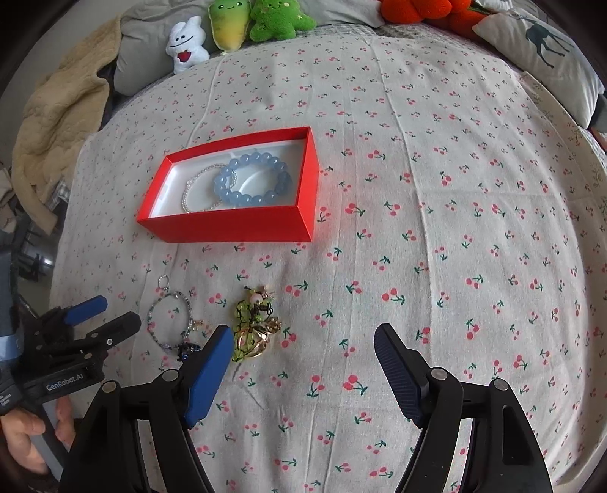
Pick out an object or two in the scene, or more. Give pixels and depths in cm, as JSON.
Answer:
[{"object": "green-and-gold charm", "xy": [254, 326], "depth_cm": 18.2}]

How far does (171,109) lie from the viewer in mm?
325

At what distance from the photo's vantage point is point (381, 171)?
216 millimetres

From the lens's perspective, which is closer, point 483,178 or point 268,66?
point 483,178

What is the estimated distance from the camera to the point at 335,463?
5.21 inches

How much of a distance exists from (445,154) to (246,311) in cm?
26.5

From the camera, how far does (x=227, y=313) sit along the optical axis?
0.657 ft

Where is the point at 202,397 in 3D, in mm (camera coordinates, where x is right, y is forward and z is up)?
(-38, 71, -48)

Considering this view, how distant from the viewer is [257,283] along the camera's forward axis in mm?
203

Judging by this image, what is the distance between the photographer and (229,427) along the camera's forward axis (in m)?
0.16

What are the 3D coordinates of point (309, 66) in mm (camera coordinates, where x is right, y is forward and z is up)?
(7, 277, 326)

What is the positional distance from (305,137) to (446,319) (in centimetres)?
19.1

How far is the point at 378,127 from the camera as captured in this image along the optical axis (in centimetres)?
23.1

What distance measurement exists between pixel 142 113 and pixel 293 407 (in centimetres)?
59.5

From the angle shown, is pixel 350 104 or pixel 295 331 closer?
pixel 295 331

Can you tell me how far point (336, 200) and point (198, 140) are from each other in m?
0.23

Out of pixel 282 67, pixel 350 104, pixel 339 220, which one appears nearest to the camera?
pixel 339 220

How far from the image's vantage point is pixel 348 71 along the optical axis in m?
0.27
